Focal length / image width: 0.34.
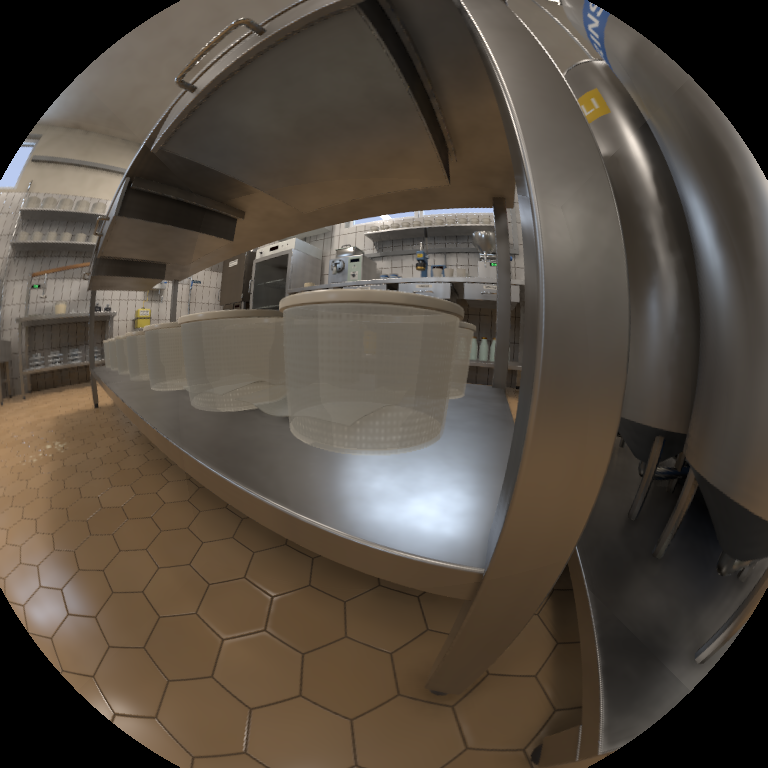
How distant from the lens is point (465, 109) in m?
0.274

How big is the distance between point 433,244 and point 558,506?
9.140ft

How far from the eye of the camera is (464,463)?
0.230 metres

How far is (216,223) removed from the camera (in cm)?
60.6

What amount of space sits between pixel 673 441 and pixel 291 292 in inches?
104.65

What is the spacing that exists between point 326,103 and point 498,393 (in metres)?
0.669

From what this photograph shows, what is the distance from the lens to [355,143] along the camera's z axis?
0.302 m

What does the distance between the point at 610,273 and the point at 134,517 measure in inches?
29.50

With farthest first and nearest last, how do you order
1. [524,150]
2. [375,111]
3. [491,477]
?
1. [375,111]
2. [491,477]
3. [524,150]

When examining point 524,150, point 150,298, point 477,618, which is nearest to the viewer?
point 524,150

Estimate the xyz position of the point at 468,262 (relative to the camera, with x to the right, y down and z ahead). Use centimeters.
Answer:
(83.1, -119.6, 229.6)

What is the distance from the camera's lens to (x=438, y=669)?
11.9cm

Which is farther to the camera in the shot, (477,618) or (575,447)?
(477,618)

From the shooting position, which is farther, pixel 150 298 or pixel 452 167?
pixel 150 298

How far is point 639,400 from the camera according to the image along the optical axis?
0.781 ft

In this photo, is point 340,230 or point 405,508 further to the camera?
point 340,230

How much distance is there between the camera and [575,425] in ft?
0.250

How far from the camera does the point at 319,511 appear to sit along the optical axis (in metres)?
0.153

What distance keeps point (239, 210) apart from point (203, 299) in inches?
126.10

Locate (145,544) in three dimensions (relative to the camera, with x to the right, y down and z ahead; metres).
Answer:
(-0.446, 0.300, 0.275)

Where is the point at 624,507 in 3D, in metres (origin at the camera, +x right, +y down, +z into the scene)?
(0.395, 0.203, 0.265)

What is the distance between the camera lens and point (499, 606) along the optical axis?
0.095 m

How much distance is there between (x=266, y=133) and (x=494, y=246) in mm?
2229
